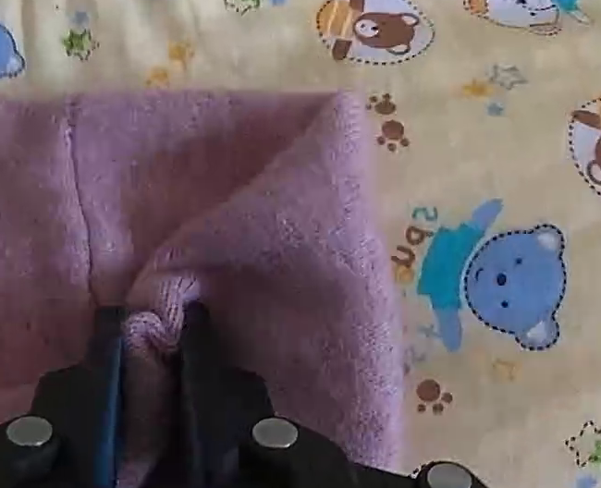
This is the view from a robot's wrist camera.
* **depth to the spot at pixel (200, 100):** 12.8 centimeters
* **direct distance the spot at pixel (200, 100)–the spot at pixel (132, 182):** 2.5 centimeters
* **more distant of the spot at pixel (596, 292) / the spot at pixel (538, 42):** the spot at pixel (538, 42)
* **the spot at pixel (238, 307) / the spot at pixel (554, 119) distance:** 9.0 centimeters
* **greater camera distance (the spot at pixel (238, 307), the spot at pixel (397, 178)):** the spot at pixel (397, 178)
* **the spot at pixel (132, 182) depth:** 12.6 centimeters
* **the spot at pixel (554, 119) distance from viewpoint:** 13.1 centimeters
